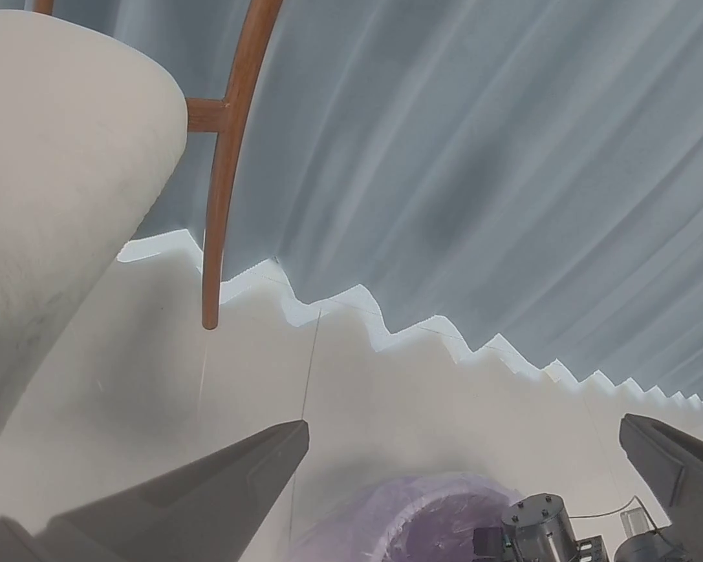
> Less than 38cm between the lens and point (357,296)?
No
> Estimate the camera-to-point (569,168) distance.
48.1cm
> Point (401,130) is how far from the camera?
40.8cm
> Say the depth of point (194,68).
43.3cm
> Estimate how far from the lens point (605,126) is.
41.2cm
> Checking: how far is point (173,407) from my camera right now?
48.6cm
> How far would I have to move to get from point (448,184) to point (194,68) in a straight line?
43.2cm
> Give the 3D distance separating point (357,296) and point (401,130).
41.7cm
